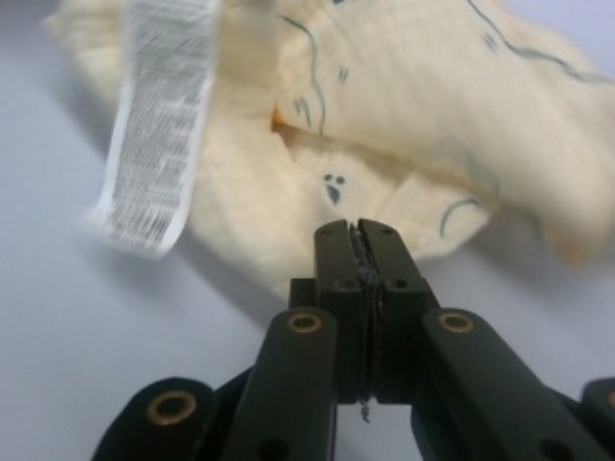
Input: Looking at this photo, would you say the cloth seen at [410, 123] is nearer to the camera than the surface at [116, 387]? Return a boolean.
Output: false
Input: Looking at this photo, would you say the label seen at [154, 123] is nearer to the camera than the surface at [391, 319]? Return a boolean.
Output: false
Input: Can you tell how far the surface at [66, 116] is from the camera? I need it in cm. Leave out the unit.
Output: 19.2
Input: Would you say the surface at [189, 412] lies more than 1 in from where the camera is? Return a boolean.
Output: true
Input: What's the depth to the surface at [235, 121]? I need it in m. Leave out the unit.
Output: 0.174
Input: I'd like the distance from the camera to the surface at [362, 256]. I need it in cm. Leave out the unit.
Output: 9.6
